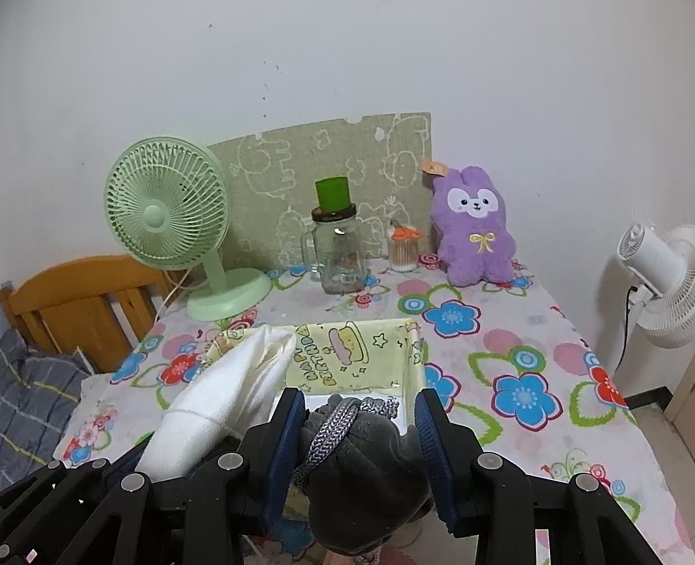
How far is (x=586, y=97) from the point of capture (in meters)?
0.483

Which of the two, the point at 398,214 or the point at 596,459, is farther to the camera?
the point at 398,214

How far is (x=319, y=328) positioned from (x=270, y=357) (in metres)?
0.166

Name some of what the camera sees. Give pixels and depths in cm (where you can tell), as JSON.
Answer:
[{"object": "white fan", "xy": [676, 284]}, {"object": "flowered cloth", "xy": [524, 392], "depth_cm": 31.2}, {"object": "purple plush bunny", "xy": [476, 230], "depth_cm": 51.3}, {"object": "braided cord", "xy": [332, 432]}]

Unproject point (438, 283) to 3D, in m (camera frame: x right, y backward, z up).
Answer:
(0.154, -0.550, 0.000)

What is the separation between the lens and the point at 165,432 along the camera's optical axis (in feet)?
0.347

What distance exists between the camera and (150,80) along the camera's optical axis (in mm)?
517

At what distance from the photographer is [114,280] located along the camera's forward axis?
27.55 inches

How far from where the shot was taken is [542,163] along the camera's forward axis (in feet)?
1.855

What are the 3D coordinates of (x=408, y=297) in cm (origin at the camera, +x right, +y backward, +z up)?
(9.7, -52.4, -2.4)

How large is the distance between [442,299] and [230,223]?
0.454 metres

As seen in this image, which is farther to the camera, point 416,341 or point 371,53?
point 371,53

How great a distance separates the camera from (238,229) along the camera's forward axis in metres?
0.673

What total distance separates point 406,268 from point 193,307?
40.3cm

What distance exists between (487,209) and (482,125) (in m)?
0.179

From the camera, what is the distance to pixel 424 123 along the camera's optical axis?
55.9cm

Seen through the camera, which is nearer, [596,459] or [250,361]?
[250,361]

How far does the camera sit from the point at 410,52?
49.6cm
